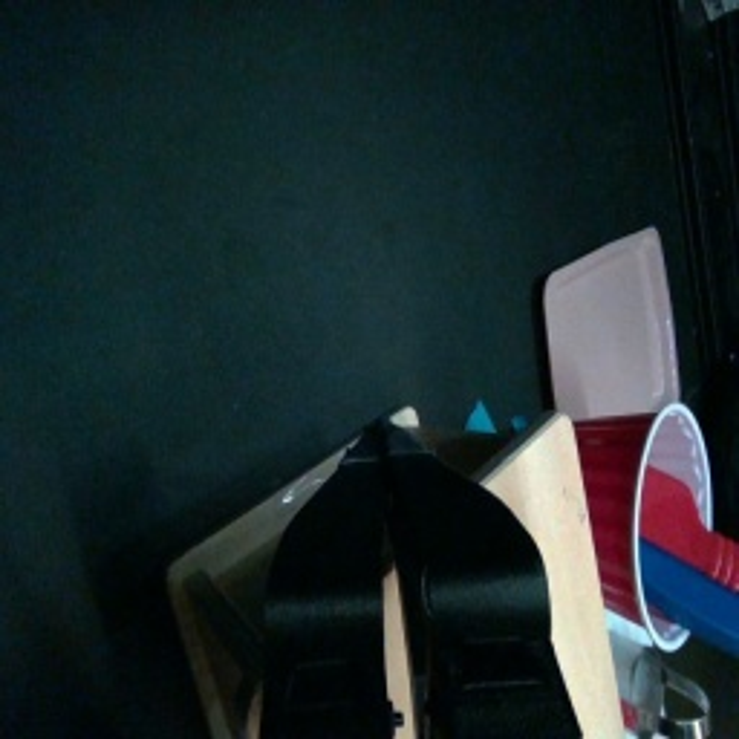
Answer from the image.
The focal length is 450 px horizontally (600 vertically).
Input: So how far away from us is pixel column 293, row 264 in this picture?
Output: Approximately 24.5 centimeters.
Input: What distance is pixel column 590, row 171 from the camera at?
Output: Pixel column 590, row 171 sits about 41.7 centimeters away.
Input: the depth at pixel column 258, row 269?
Output: About 23.4 centimeters.
Input: Estimate the distance between the camera and pixel column 503, row 243.
Output: Depth: 34.3 centimeters.
Input: Estimate depth: pixel column 587, row 344.
Output: Maybe 39.9 centimeters.
